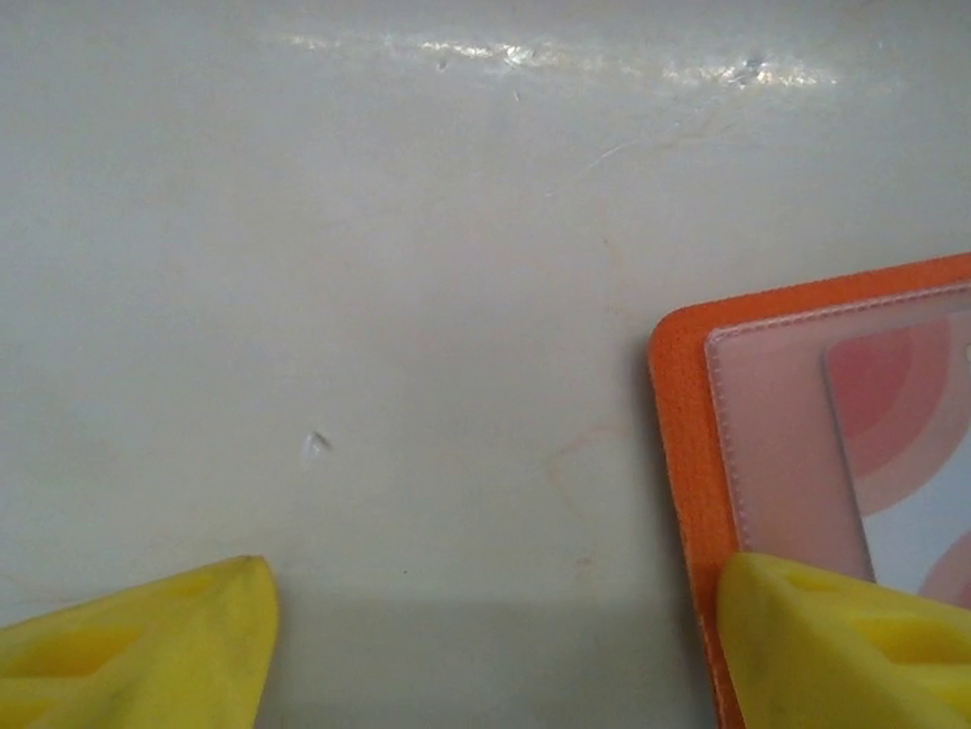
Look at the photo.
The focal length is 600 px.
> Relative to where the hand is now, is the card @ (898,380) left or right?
The card @ (898,380)? right.
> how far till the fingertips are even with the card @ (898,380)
0.019 metres forward.
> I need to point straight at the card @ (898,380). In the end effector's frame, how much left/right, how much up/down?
It's 0.068 metres right and 0.026 metres up.
